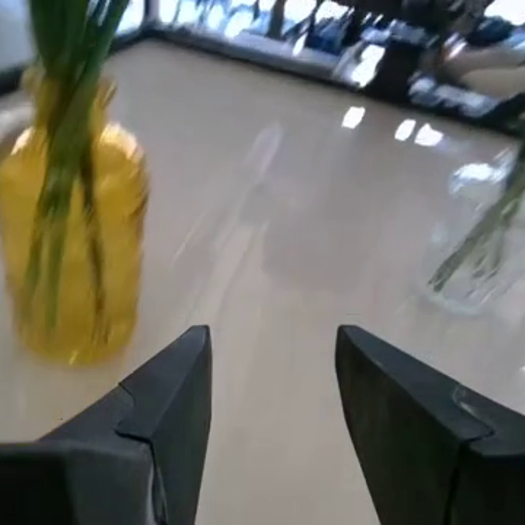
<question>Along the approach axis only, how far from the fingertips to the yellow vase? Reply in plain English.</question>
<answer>Moving straight along its axis, the tool tip reaches the level of the yellow vase after 10.4 cm.</answer>
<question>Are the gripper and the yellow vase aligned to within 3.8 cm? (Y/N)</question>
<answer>N</answer>
